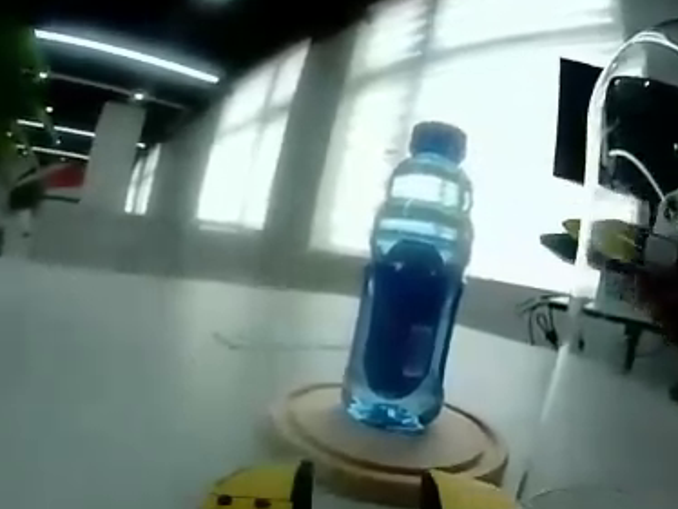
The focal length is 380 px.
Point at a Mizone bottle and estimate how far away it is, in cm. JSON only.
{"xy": [410, 290], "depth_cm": 23.2}
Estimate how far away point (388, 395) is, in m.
0.246
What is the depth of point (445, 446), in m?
0.239
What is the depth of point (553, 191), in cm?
135.5
